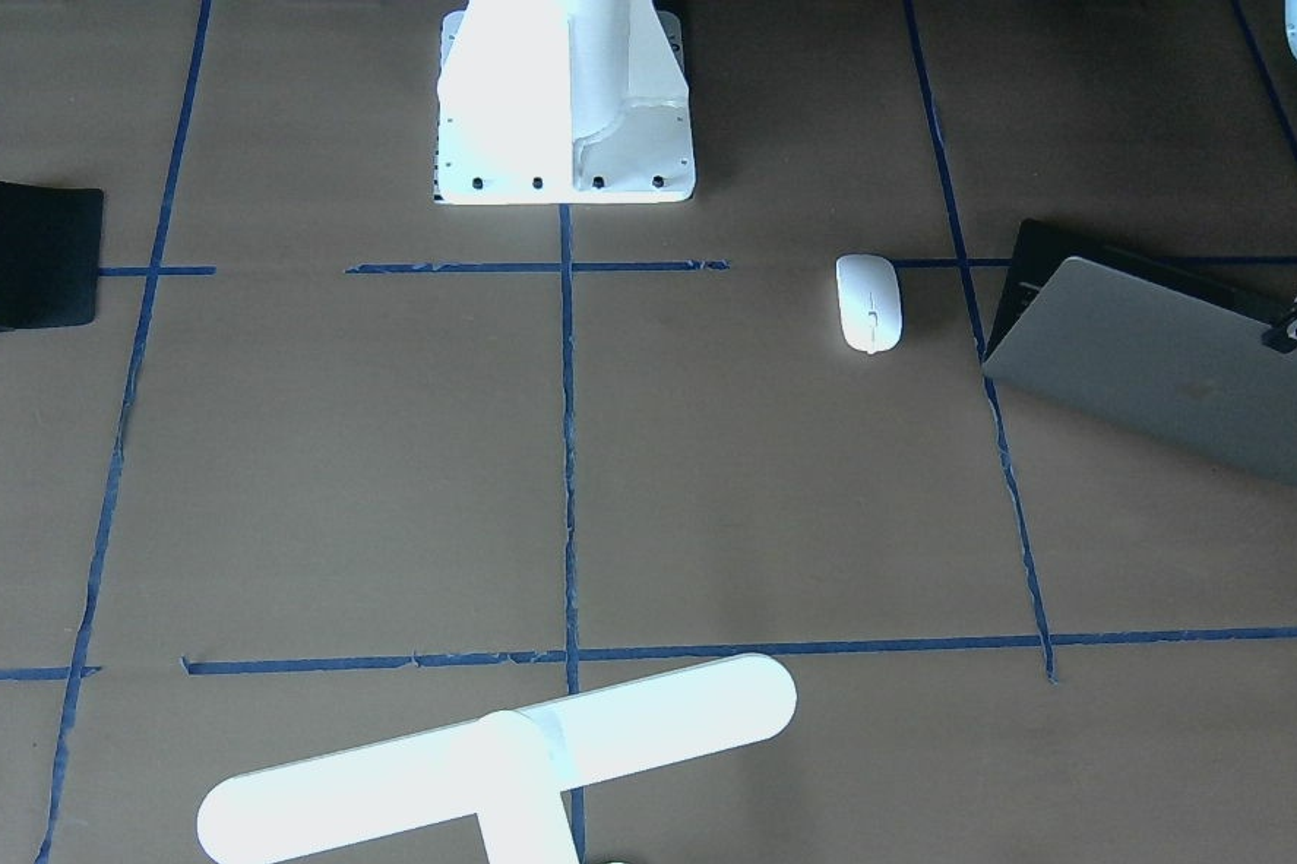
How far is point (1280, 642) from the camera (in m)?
0.869
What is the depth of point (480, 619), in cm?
84.5
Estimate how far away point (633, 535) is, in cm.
88.3
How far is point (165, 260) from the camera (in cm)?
97.4
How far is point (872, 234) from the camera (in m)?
1.029
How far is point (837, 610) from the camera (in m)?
0.859
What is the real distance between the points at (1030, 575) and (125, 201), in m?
0.940
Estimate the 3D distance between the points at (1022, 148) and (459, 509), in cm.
72.2
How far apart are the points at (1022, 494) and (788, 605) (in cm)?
24.9
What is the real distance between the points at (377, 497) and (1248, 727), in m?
0.761
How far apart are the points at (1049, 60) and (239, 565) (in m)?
1.023
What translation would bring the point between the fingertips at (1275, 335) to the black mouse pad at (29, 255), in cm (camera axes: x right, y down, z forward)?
-104.4, -12.5, 24.1
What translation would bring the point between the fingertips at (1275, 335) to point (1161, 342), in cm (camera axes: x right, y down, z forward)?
-5.4, -0.5, 5.5
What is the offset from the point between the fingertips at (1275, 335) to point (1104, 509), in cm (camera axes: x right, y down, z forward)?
-3.6, 12.1, 19.1
